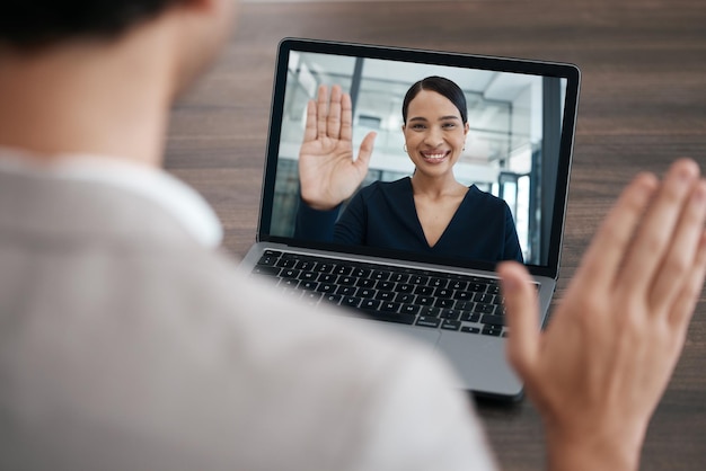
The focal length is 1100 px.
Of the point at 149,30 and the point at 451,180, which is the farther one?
the point at 451,180

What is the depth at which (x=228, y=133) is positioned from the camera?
5.22 ft

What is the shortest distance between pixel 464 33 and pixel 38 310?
1666mm

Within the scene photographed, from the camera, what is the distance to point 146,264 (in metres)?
0.43

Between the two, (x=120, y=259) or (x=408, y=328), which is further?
(x=408, y=328)

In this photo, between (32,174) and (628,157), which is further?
(628,157)

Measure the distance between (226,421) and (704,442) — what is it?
24.3 inches

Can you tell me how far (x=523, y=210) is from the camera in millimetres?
1148

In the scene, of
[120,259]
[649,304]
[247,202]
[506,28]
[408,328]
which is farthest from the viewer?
[506,28]

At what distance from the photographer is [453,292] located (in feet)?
3.69

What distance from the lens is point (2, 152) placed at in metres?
0.44

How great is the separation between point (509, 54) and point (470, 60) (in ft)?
2.40

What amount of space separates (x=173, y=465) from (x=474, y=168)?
30.4 inches

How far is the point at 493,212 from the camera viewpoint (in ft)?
3.78

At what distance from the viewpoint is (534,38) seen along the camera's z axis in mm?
1974

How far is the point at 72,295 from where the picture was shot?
418mm

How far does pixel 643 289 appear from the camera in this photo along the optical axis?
689 millimetres

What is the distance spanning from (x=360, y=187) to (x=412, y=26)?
0.93 m

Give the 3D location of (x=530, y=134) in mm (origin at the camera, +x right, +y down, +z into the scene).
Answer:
(189, -107, 1171)

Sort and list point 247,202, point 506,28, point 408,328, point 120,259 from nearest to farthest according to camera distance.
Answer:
point 120,259, point 408,328, point 247,202, point 506,28

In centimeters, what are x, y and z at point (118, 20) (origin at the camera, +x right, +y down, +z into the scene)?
(-9, -8, 43)

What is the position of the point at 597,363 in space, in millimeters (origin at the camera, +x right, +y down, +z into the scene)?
(151, 79, 683)

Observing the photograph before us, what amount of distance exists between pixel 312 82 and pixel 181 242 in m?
0.80
